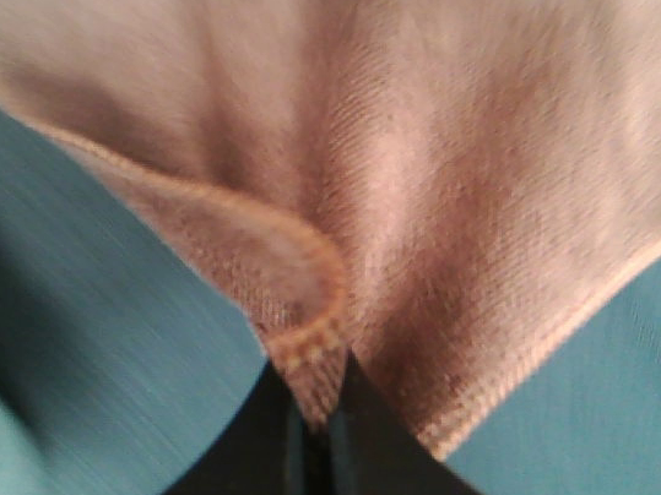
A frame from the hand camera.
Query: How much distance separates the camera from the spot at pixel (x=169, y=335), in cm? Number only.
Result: 22
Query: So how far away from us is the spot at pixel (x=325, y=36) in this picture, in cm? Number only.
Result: 18
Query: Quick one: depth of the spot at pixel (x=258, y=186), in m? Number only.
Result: 0.19
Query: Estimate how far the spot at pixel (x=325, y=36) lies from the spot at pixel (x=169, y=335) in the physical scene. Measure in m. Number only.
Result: 0.12
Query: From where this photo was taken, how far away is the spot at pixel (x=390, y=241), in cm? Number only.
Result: 19
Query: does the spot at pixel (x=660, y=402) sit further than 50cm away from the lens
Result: no
